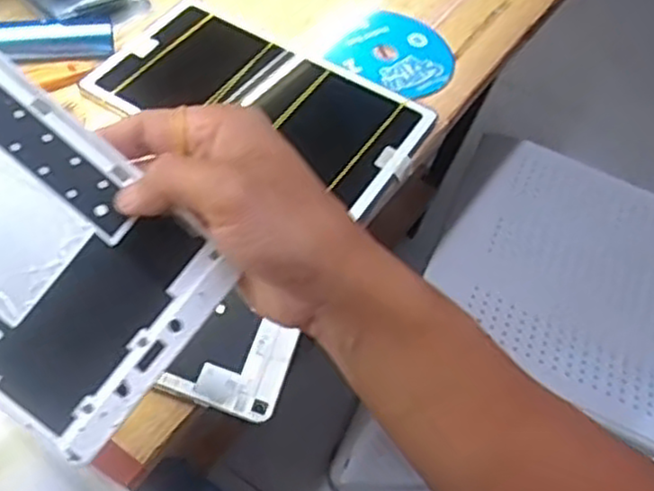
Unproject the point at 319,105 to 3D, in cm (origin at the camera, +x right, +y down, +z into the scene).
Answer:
(-0.9, -10.8, 58.2)

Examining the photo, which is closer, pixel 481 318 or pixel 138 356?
pixel 138 356

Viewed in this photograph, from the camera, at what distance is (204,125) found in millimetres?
310

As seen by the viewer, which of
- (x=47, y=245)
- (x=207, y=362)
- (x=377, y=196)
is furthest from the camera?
(x=377, y=196)

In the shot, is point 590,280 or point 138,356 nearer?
point 138,356

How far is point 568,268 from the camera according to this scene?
3.012 ft

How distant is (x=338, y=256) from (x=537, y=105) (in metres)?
1.62

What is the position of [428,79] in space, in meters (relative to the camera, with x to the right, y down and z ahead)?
(0.079, -0.136, 0.637)

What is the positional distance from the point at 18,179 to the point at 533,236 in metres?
0.73

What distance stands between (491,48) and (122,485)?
483 millimetres

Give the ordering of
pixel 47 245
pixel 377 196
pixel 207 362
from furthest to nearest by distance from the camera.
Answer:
pixel 377 196
pixel 207 362
pixel 47 245

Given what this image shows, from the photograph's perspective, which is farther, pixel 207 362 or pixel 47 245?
pixel 207 362

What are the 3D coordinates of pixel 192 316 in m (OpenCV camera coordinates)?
(-0.062, 0.033, 0.326)

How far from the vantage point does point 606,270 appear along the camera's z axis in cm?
92.2

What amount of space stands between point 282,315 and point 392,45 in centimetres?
39.9

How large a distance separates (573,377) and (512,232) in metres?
0.18

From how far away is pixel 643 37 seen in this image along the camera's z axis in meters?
1.83

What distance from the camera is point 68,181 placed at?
30.9 cm

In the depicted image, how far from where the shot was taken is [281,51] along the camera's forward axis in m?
0.62

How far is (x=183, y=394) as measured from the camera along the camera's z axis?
1.354ft

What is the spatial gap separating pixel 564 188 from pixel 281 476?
557 mm

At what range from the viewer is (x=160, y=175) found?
0.966 ft

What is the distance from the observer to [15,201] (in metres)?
0.30
